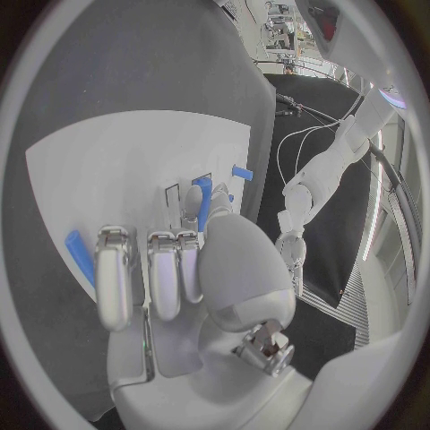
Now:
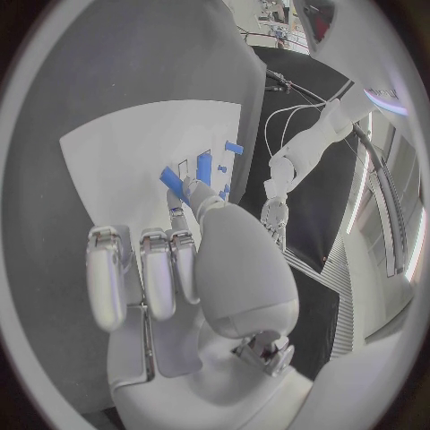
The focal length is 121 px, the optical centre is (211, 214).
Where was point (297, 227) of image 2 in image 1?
[313, 259]
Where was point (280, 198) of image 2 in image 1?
[296, 232]
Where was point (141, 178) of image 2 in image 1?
[116, 203]
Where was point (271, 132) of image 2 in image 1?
[284, 158]
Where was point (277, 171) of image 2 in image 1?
[292, 200]
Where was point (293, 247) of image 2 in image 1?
[308, 281]
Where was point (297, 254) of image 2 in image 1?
[312, 289]
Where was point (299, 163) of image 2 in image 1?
[317, 190]
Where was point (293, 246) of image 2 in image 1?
[308, 280]
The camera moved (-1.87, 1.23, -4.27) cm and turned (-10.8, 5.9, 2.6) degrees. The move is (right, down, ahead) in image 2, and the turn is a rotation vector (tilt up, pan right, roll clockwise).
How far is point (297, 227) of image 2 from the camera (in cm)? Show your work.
In image 1: (313, 259)
Lens distortion: too large to triangulate
Depth by eye ≈ 94.4 cm
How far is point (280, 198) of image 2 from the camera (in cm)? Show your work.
In image 1: (296, 232)
Lens distortion: too large to triangulate
Depth by eye ≈ 33.3 cm
